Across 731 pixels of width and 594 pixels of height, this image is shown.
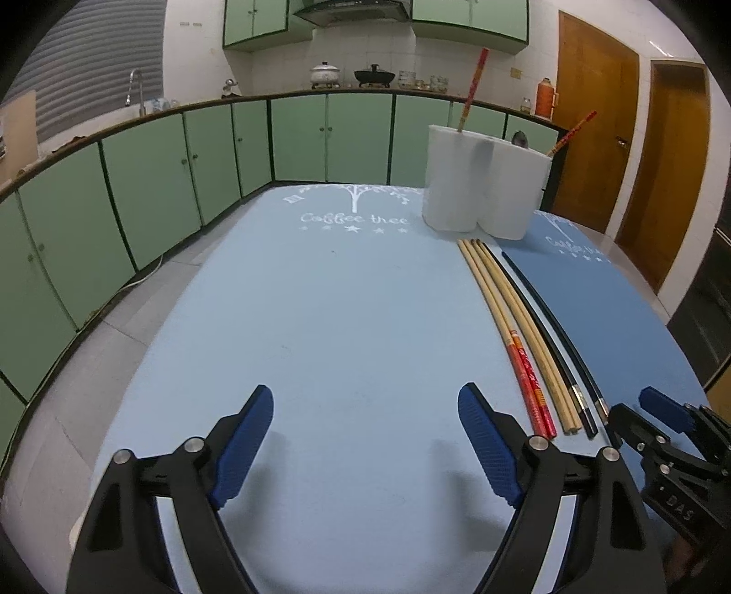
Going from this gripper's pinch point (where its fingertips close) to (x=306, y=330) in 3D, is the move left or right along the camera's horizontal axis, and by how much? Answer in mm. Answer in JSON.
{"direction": "left", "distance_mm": 40}

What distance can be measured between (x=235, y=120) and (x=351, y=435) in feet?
6.33

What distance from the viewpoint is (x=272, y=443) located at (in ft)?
0.42

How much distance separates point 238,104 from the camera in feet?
4.25

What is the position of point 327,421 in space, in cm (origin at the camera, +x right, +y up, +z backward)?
(-2.0, -5.9, -14.0)

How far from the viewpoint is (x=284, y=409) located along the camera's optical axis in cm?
14.4

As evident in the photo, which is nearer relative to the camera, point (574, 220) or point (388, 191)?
point (388, 191)

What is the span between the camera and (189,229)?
1274mm

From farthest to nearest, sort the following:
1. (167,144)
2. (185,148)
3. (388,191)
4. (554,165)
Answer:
1. (554,165)
2. (185,148)
3. (167,144)
4. (388,191)

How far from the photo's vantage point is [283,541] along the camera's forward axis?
0.294 ft

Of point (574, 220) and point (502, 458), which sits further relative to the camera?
point (574, 220)

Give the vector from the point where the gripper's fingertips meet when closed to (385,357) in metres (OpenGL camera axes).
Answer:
(0.013, 0.005, -0.044)

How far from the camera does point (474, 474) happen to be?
0.12 meters

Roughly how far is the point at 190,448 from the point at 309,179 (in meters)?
2.18

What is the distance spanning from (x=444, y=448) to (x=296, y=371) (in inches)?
3.79

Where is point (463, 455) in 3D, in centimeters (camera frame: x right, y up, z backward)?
(5.1, -7.6, -12.6)

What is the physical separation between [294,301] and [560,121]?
102.44 inches

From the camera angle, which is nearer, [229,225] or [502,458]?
[502,458]

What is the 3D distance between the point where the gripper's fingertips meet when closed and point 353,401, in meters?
0.03

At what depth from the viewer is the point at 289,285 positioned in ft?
0.74

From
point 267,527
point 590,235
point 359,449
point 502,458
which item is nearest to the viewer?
point 502,458

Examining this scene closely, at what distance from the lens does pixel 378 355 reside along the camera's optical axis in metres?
0.18

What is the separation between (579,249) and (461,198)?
22.8cm

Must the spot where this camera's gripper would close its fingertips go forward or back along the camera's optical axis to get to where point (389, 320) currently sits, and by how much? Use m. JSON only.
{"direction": "forward", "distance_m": 0.069}

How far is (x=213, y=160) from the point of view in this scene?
4.194ft

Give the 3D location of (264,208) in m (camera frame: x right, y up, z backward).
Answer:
(-0.139, 0.141, -0.352)

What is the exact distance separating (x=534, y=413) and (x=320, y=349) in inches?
5.55
